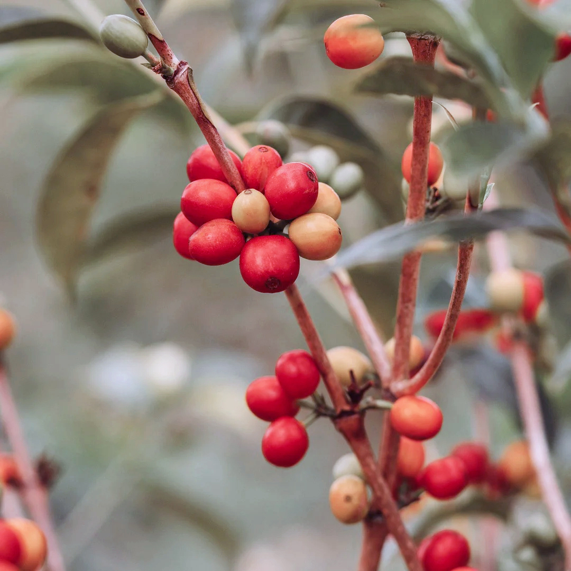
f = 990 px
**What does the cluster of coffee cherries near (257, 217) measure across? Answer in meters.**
Approximately 0.035 m

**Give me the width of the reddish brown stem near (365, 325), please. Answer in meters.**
Approximately 0.004 m

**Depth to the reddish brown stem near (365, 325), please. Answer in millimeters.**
Approximately 259 mm

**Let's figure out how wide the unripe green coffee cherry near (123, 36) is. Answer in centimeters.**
Approximately 1.0 cm

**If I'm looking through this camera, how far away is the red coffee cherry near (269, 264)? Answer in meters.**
Approximately 0.206 m

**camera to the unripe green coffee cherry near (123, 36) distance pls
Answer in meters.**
Approximately 0.199 m

